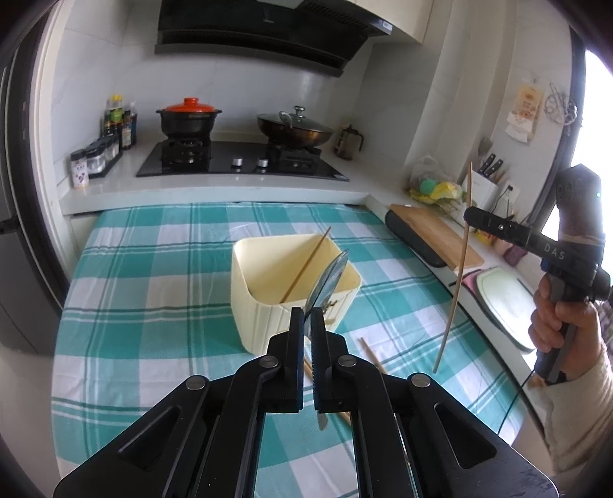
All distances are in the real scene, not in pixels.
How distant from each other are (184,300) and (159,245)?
16.8 cm

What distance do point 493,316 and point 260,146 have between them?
3.509 ft

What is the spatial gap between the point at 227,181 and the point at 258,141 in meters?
0.58

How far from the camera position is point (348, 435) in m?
0.25

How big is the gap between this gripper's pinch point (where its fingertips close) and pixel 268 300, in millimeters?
286

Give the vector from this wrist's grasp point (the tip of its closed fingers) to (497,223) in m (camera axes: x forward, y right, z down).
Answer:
(0.026, 0.170, -0.062)

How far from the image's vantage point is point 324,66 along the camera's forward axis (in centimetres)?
85.5

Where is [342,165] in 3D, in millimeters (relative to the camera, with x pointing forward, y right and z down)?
(1053, 181, -415)

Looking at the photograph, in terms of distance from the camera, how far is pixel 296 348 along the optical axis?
92 mm

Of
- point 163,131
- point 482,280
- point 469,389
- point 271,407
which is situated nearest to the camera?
point 271,407

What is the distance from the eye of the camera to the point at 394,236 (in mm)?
738

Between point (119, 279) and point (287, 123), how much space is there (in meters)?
0.62

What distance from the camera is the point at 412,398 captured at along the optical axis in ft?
0.20

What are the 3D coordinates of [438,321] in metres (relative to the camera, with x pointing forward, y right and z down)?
(0.463, 0.308, 0.156)

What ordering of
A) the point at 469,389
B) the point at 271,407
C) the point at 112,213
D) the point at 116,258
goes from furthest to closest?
the point at 112,213, the point at 116,258, the point at 469,389, the point at 271,407

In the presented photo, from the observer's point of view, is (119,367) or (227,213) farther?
(227,213)

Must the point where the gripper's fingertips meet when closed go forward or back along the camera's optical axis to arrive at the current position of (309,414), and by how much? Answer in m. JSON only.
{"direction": "forward", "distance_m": 0.139}

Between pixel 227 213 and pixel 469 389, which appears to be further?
pixel 227 213

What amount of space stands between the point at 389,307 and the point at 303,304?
275 millimetres

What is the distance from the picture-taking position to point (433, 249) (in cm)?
59.1

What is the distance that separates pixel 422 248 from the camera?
622 mm

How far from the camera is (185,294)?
14.75 inches

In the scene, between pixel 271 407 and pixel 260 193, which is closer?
pixel 271 407

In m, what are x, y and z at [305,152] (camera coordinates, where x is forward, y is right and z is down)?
(0.879, 0.005, -0.400)

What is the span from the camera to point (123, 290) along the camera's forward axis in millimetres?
334

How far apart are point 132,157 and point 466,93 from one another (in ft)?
4.65

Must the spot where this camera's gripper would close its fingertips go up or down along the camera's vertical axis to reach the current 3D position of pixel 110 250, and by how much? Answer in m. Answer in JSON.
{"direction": "up", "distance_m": 0.042}
